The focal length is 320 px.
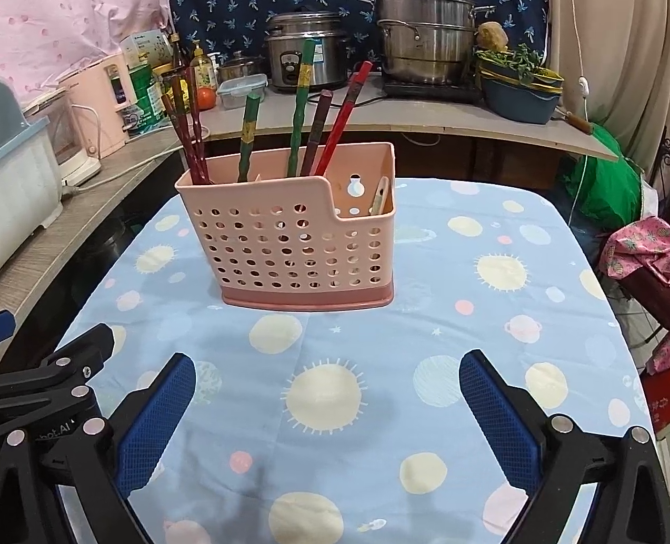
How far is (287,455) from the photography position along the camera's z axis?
0.735 feet

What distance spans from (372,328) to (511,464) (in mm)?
238

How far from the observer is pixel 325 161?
0.271 m

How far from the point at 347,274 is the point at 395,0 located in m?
0.779

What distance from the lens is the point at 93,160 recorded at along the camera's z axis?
540 mm

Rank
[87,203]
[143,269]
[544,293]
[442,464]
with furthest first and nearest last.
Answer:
[87,203], [143,269], [544,293], [442,464]

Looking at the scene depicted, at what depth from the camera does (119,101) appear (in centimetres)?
60.7

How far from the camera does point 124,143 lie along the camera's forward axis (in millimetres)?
661

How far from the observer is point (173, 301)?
0.353 m

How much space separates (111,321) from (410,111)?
29.11 inches

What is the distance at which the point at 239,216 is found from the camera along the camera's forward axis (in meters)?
0.261

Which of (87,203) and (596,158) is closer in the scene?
(87,203)

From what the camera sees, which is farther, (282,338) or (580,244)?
(580,244)

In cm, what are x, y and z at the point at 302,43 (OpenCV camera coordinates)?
(-8.9, -65.4, 76.8)

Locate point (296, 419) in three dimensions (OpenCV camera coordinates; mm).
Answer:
(-31, 120, 247)

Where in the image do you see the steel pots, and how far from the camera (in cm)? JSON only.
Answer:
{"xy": [423, 31], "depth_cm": 63.6}

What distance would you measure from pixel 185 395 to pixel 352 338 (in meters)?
0.213

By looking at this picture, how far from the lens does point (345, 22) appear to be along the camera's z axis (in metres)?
0.933
